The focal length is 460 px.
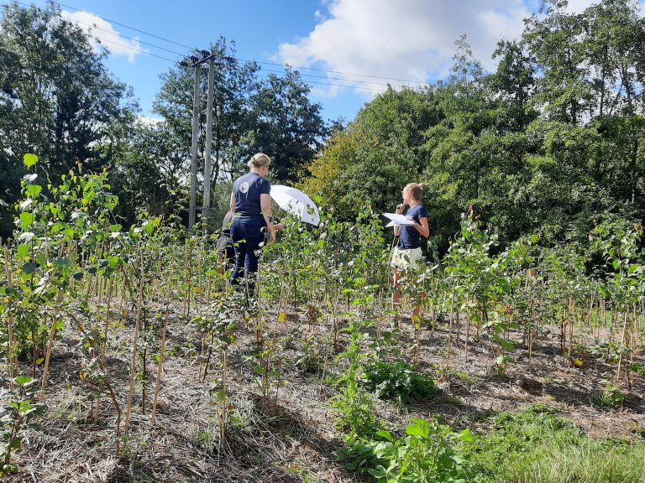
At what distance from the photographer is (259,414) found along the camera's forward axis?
9.11 feet

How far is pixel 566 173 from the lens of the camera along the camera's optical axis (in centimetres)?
1357

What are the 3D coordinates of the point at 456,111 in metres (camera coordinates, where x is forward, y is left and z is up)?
(17.27, -5.11, 4.97)

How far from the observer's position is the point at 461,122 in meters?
16.3

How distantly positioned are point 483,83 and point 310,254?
51.9ft

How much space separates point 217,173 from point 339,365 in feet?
82.5

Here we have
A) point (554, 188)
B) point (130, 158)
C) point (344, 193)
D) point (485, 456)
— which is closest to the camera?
point (485, 456)

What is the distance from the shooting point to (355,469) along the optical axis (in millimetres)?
2513

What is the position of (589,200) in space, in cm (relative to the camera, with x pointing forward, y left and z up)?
(1329, -795, 122)

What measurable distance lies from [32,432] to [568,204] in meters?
14.5

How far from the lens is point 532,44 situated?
15903 millimetres

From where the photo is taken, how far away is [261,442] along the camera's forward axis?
2586mm

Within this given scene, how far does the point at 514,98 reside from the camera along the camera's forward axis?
17.1 m

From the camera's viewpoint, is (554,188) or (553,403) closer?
(553,403)

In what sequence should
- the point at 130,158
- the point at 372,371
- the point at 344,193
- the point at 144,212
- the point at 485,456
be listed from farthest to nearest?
the point at 130,158 > the point at 344,193 > the point at 144,212 > the point at 372,371 > the point at 485,456

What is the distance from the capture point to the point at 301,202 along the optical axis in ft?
15.0

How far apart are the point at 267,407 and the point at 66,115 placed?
2594cm

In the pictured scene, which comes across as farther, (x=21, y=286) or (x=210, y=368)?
(x=210, y=368)

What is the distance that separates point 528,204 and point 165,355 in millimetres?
13552

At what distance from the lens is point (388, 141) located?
69.4ft

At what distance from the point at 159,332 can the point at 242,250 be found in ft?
4.64

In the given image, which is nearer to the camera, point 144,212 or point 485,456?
point 485,456

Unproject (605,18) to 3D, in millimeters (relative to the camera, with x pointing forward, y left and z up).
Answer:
(13996, -8895, 7044)
